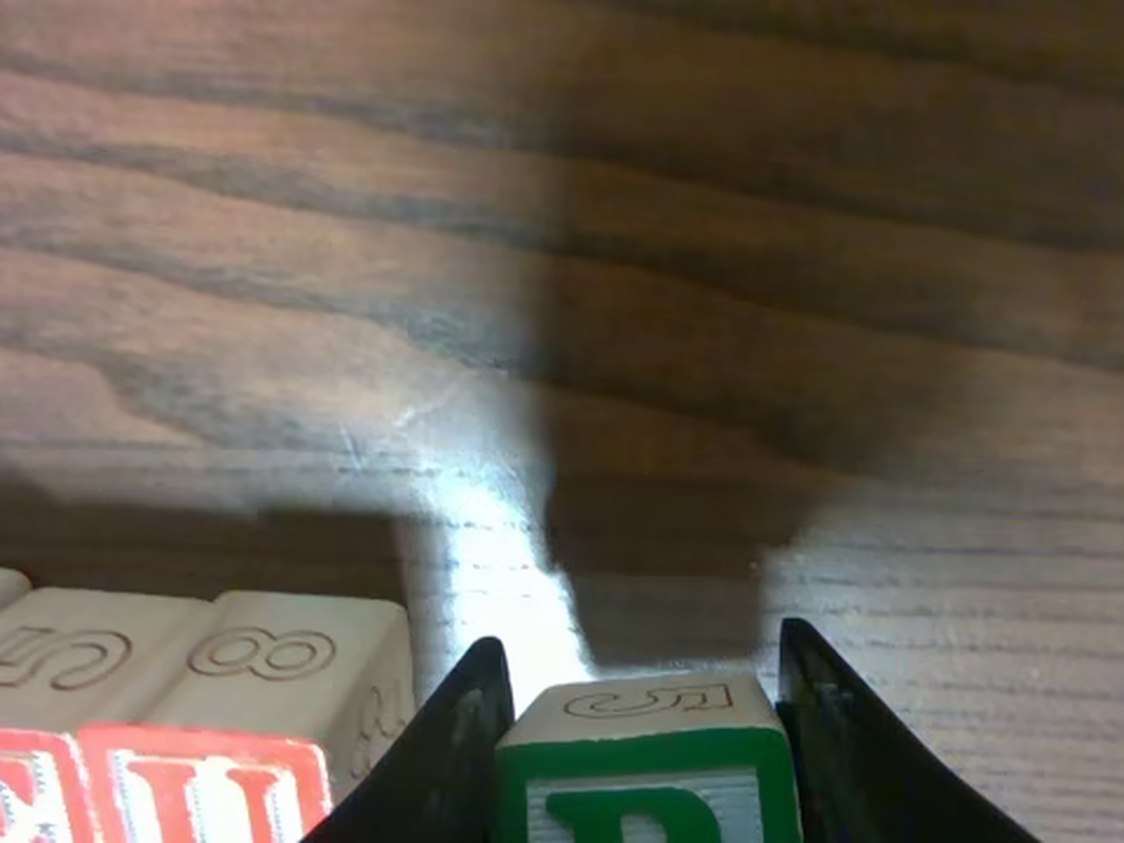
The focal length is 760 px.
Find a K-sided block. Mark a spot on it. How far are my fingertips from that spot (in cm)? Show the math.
Where the fingertips would meet: pixel (623, 696), depth ≈ 9.5 cm
K-sided block: pixel (640, 759), depth ≈ 7.2 cm
Ahead = object depth − fingertip depth = 7.2 − 9.5 = -2.3 cm
Right of the fingertips ≈ 0.2 cm
Down from the fingertips ≈ -0.2 cm
Distance = √(ahead² + right² + down²) = √((-2.3)² + 0.2² + (-0.2)²) = 2.3 cm
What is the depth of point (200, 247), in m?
0.10
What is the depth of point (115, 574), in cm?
11.7
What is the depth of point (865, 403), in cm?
10.2
